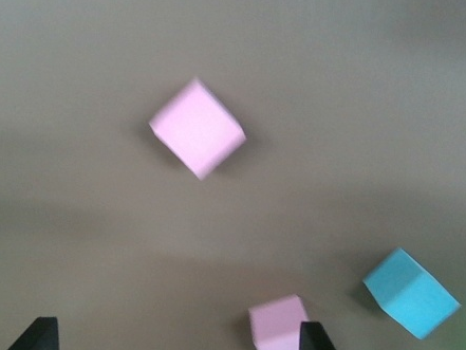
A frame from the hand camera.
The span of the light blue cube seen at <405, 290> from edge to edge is 5.9 cm.
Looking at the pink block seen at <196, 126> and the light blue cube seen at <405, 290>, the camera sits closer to the pink block.
